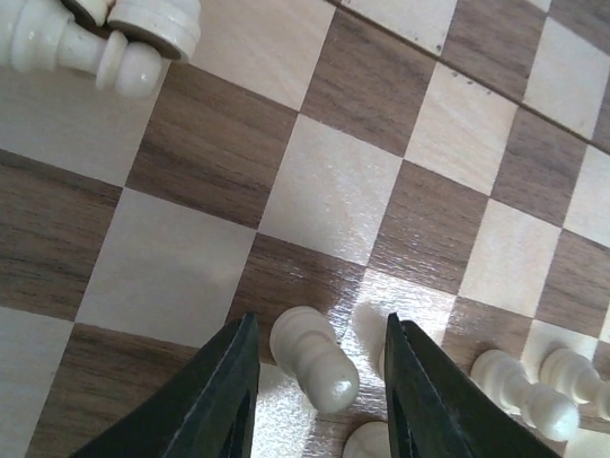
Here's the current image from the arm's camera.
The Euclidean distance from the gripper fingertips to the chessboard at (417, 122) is 0.061 metres.
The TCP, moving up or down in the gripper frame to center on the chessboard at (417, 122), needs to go 0.037 metres up.
